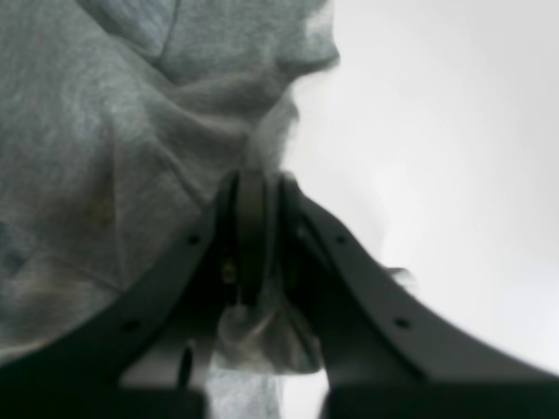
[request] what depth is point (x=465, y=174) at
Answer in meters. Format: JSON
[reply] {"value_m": 0.257}
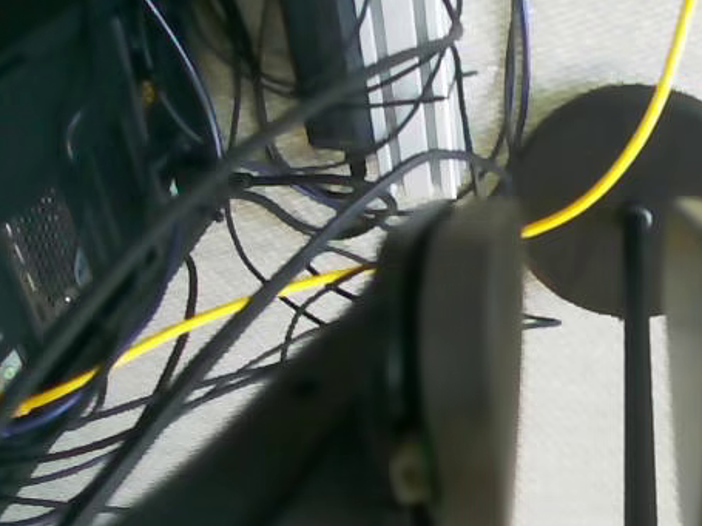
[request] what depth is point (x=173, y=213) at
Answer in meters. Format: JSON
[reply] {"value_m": 0.686}
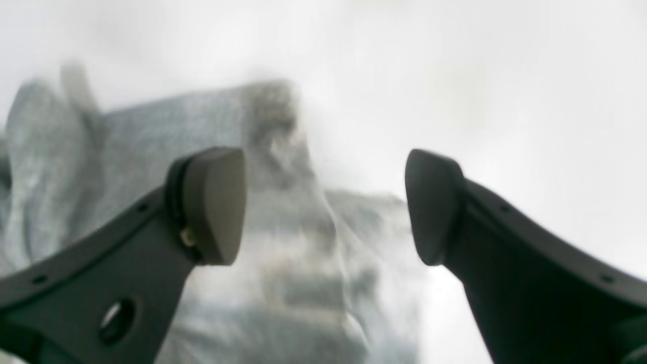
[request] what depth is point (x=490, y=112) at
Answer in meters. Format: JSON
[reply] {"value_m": 0.211}
